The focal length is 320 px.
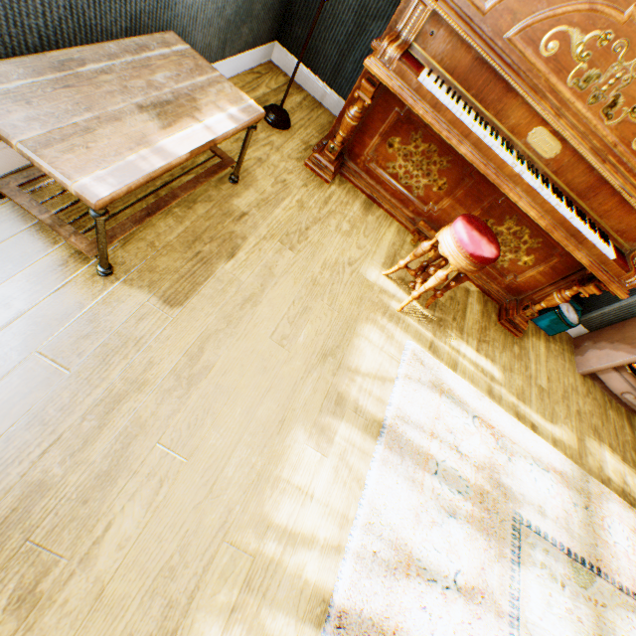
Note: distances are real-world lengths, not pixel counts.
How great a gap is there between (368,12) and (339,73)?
1.62ft

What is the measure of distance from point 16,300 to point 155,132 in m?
0.94

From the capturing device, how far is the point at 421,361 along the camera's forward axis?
231 cm

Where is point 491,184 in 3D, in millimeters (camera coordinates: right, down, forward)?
(1385, -1067, 2539)

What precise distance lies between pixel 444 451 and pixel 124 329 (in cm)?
199

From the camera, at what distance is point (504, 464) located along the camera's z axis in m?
2.26

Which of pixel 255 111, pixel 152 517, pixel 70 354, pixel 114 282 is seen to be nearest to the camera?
pixel 152 517

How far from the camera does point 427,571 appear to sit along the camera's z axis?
1657 mm

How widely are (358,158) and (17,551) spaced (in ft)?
10.2

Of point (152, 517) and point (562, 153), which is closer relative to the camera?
point (152, 517)

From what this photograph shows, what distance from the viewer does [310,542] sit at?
4.90ft

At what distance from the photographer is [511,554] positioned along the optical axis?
196 cm

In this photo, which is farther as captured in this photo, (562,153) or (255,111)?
(562,153)

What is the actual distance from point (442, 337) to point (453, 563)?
1.50m

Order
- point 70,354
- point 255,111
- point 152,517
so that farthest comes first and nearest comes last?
point 255,111 → point 70,354 → point 152,517

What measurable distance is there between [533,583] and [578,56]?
3.14m

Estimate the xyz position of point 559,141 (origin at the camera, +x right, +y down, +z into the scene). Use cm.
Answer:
(161, -117, 211)

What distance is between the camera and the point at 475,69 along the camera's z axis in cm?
202

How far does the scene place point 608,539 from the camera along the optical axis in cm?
244

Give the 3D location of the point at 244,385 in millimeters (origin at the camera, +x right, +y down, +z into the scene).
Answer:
(-383, 352, 1669)

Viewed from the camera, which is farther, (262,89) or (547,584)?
(262,89)

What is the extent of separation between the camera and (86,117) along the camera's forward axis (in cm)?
126

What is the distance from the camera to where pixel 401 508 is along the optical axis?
1.75 meters
